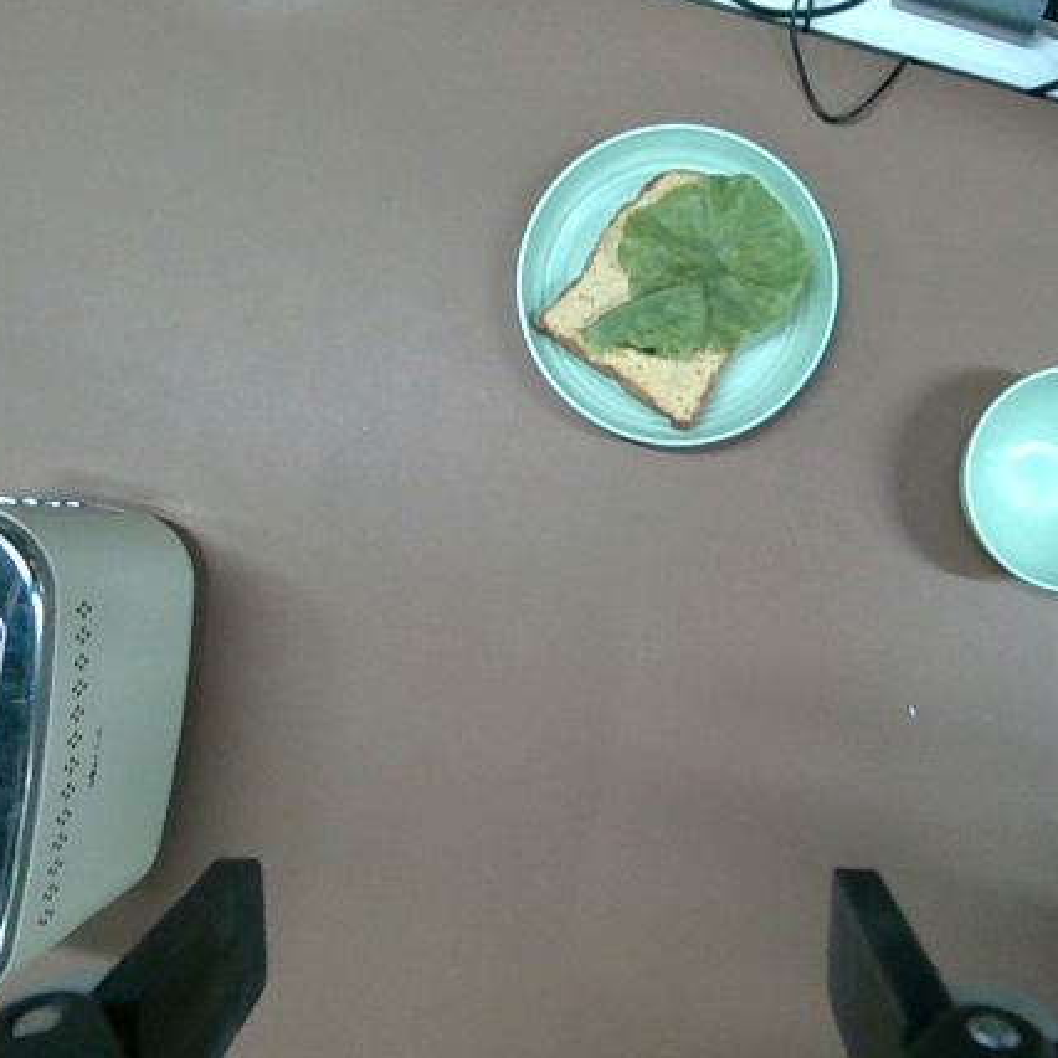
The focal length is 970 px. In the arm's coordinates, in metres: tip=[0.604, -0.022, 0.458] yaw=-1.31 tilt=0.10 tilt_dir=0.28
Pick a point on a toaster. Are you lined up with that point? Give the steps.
Toaster: pixel (8, 634)
Going straight down, the gripper lands at: (596, 663)
Offset right in the image ≈ -0.271 m
Offset up in the image ≈ 0.035 m
Image right, in the arm's axes = (cos(yaw), sin(yaw)) = (cos(-1.31), sin(-1.31)) = (0.258, -0.966)
Image up, in the arm's axes = (-sin(yaw), cos(yaw)) = (0.966, 0.258)
Move = offset right × image right + offset up × image up = -0.271 × (0.258, -0.966) + 0.035 × (0.966, 0.258) = (-0.036, 0.271) m
Goal = tip + move = (0.604, -0.022) + (-0.036, 0.271) = (0.568, 0.249) m
Distance to move = √((-0.036)² + 0.271²) = 0.273 m
Lined up (within 0.02 m)? 0.273 ≥ 0.02, so no
